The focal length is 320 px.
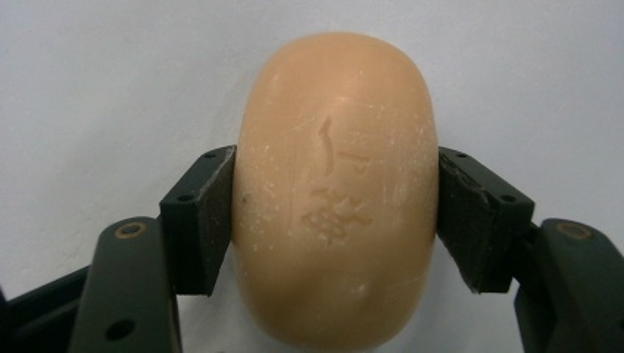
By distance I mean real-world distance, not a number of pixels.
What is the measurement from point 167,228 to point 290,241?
2.7 cm

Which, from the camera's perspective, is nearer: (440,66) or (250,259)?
(250,259)

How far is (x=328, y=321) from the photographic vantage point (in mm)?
75

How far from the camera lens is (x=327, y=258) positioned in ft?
0.239

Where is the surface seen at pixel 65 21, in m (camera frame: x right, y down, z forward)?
(-0.088, -0.056, 0.114)

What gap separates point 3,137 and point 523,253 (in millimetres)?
160

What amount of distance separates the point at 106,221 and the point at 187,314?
41 millimetres

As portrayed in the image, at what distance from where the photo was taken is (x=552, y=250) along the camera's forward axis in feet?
0.201

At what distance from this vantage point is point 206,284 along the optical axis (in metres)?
0.074

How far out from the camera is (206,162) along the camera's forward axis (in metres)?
0.085

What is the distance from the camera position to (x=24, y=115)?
11.0 cm

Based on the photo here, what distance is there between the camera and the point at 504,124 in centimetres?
11.3

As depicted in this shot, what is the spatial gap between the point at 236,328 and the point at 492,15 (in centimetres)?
14.3

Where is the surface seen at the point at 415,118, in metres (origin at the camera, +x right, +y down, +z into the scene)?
(0.026, -0.015, 0.080)

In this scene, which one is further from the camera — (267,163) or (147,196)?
(147,196)

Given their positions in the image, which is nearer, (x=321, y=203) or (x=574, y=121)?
(x=321, y=203)

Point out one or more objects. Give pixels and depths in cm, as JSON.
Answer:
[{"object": "peach soap bar", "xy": [336, 183], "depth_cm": 7.3}]

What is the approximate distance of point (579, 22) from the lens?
4.64 inches
